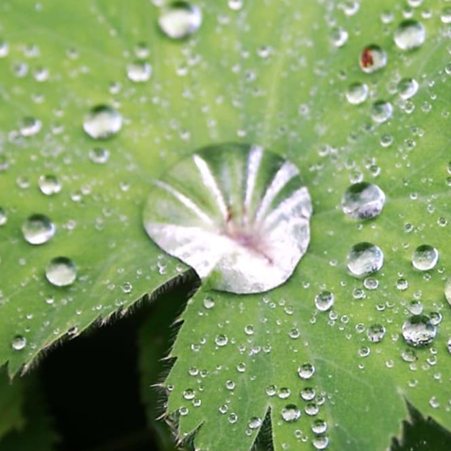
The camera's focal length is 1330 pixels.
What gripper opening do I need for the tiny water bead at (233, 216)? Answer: approx. 0.6 inches
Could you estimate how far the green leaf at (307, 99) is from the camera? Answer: approx. 4.7 inches
